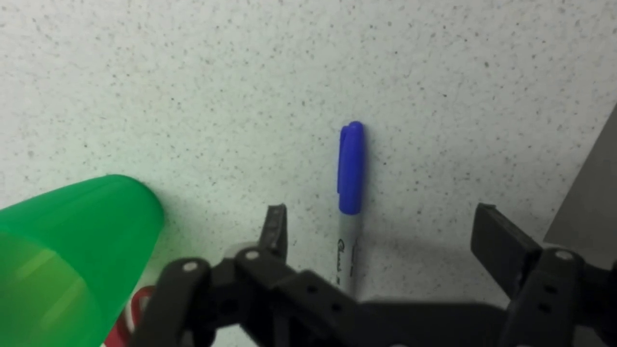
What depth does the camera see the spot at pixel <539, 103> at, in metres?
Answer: 0.176
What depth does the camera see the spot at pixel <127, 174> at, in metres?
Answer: 0.216
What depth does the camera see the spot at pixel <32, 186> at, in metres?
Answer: 0.227
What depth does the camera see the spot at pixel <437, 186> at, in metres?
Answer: 0.200
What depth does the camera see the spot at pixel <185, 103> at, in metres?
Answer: 0.194
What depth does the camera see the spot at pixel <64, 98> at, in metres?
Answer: 0.200
